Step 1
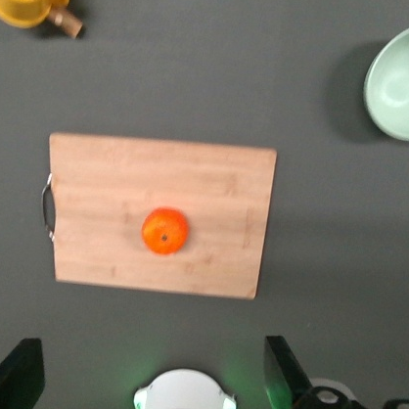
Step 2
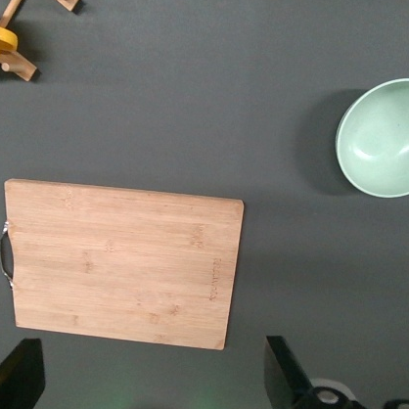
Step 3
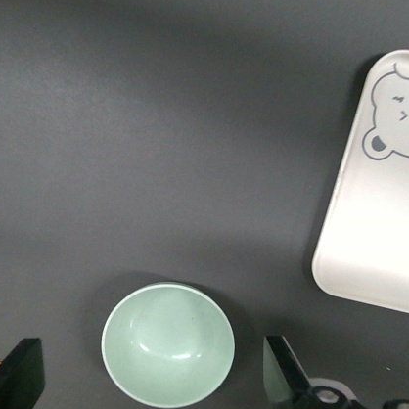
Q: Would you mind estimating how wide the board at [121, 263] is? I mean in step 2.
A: ~0.33 meters
